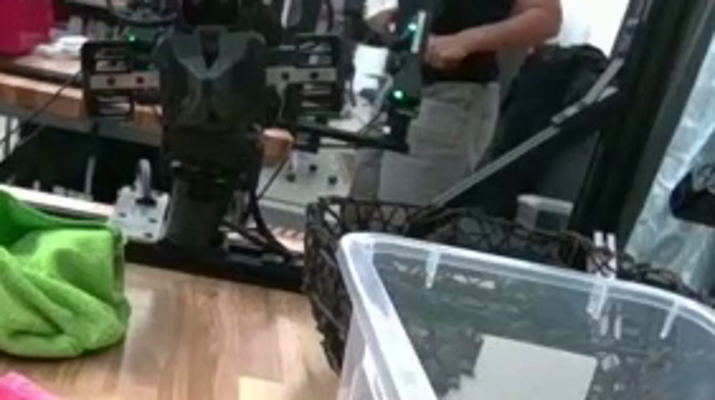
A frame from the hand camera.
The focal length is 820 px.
Guess how far the surface at (92, 330) is from the lens. Measure in cm. A rough figure will do. Number only. Answer: 53
Which would the camera see as farther away: the surface at (242, 218) or the surface at (206, 41)? Answer: surface at (242, 218)
Quick one: depth of the surface at (105, 289), in cm? A rough figure will do. Number only. Answer: 56
